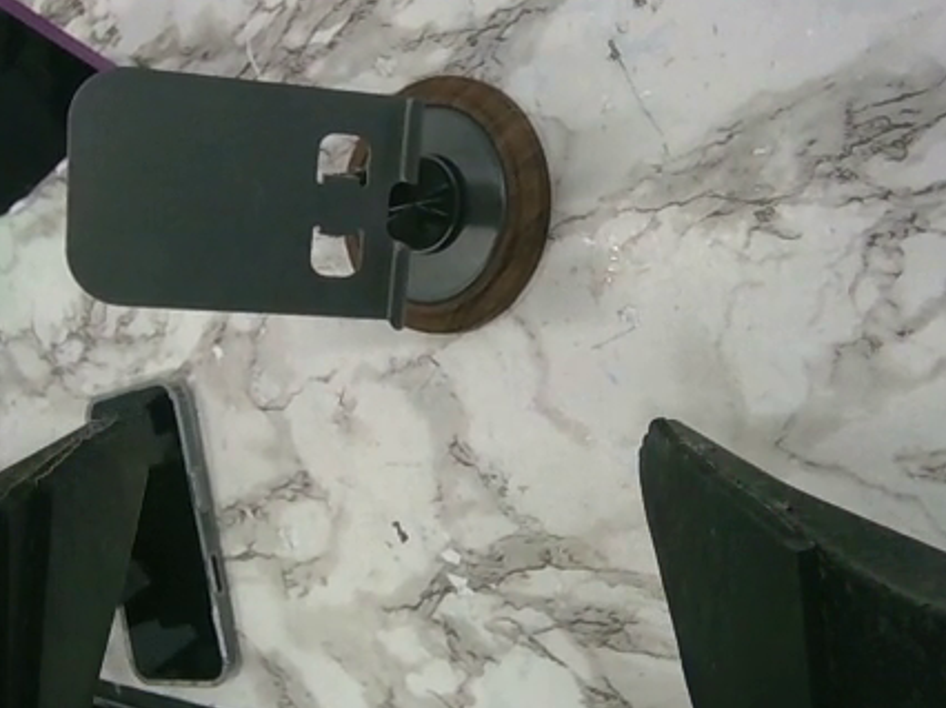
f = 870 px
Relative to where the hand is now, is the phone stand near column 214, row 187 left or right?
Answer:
left
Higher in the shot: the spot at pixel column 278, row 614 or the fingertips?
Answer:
The fingertips.
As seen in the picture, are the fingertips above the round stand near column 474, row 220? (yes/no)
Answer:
No.
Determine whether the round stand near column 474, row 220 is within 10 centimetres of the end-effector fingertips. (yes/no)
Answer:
No.
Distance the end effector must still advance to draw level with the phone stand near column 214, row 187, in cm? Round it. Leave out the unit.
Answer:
11
